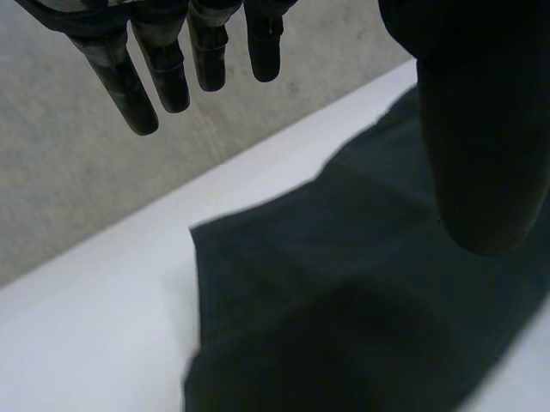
Depth of point (177, 128) from the viewer, in centimetres? Just the number. 61.2
what is the distance from camera to point (330, 107) minus the distance to point (104, 231)
In centimetres, please. Just the number. 13.5
Compute the depth of point (102, 148) in camera coordinates. In centimetres, please. Just the number. 56.4
Order point (122, 312) and point (100, 150) by distance to the camera: which is closest? point (122, 312)
